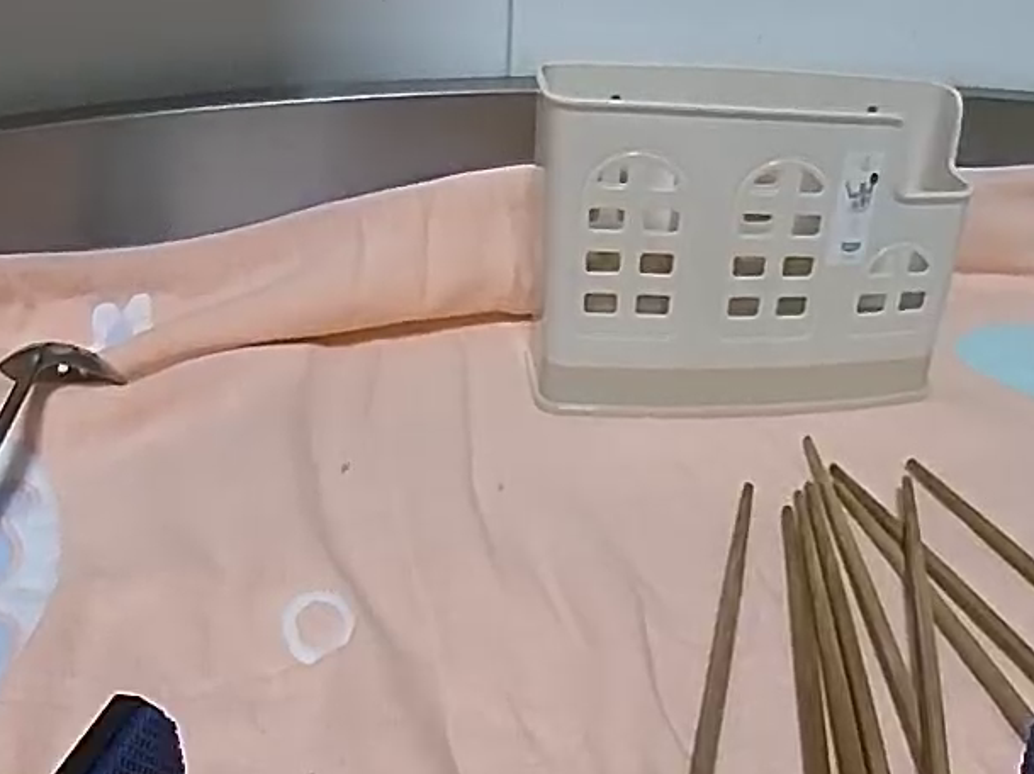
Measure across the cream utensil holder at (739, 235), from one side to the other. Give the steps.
Real size ≈ 15.6 cm
Edges: (750, 411), (754, 70)
Apparent size = √((754 − 750)² + (411 − 70)²) = 341 px
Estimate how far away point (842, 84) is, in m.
0.46
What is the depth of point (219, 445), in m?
0.42
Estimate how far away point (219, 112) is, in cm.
46.7
